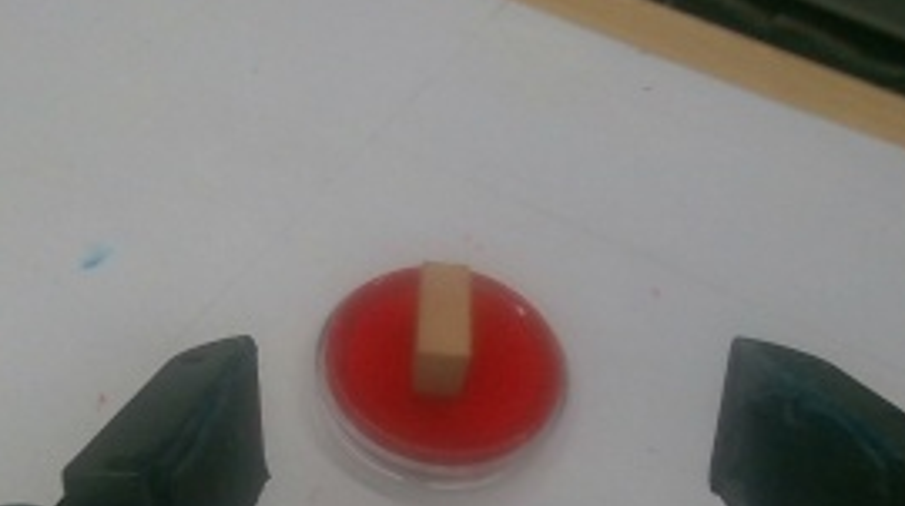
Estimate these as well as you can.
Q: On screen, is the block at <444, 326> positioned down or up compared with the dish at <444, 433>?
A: up
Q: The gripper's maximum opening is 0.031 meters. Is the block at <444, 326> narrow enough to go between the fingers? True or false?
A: true
